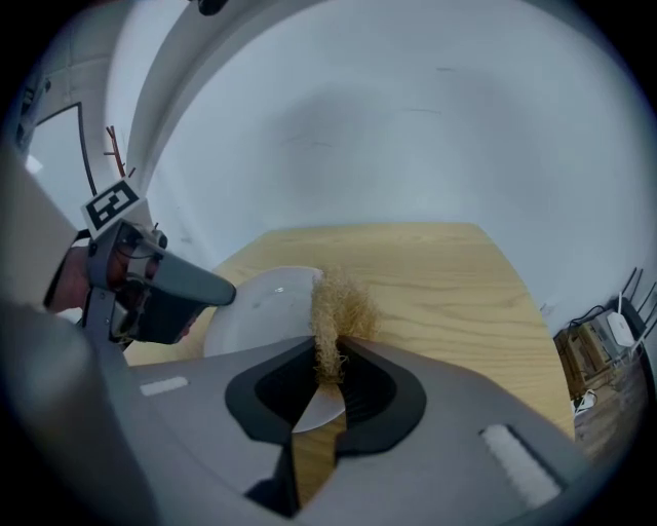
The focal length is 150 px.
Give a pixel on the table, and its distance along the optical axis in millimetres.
(442, 277), 173 millimetres
